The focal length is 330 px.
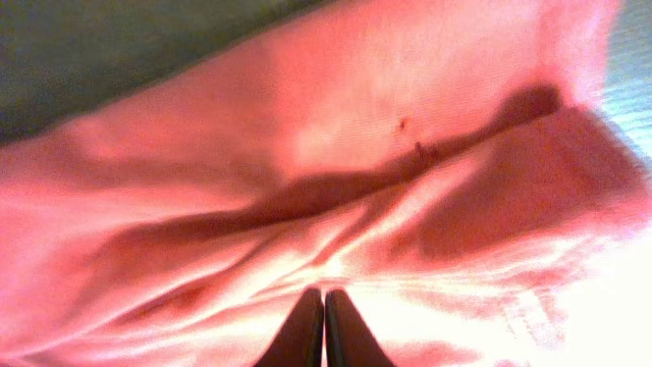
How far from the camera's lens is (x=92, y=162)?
12.8 centimetres

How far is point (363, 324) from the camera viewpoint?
0.227 feet

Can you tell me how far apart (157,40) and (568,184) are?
0.15 meters

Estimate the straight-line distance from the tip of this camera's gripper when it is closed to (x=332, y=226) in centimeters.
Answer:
3.4

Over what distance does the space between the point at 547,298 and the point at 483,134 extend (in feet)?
0.24

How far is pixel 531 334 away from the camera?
0.14 m

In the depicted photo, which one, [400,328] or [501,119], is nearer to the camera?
[501,119]

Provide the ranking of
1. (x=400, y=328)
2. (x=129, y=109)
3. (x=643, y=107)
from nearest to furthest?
1. (x=643, y=107)
2. (x=129, y=109)
3. (x=400, y=328)

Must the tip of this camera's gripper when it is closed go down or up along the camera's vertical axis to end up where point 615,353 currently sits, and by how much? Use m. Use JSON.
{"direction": "down", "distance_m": 0.034}

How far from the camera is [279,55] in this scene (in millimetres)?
107

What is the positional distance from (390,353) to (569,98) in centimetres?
12.7

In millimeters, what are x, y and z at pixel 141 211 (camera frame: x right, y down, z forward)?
(-74, 12, 133)

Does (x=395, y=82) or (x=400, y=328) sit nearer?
(x=395, y=82)

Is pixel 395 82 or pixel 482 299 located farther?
pixel 482 299

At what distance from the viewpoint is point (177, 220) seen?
13.5cm

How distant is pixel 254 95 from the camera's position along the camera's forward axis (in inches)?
4.46

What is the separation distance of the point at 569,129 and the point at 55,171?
0.19 m

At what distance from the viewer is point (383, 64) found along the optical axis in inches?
4.07

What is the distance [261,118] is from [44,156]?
0.299 ft

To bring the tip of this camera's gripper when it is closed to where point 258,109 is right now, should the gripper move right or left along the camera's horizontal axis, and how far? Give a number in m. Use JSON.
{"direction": "left", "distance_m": 0.022}

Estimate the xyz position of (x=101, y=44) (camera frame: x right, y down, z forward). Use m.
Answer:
(-0.080, -0.050, 0.119)

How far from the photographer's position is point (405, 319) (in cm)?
14.4

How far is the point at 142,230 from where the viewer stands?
0.457 ft

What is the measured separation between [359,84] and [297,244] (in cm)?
6.2

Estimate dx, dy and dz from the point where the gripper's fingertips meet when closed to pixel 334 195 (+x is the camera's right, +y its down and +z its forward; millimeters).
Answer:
(5, -30, 32)

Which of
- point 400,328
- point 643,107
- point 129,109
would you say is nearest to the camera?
point 643,107

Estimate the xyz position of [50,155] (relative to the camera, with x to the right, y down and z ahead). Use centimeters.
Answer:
(-10.8, -1.1, 13.0)
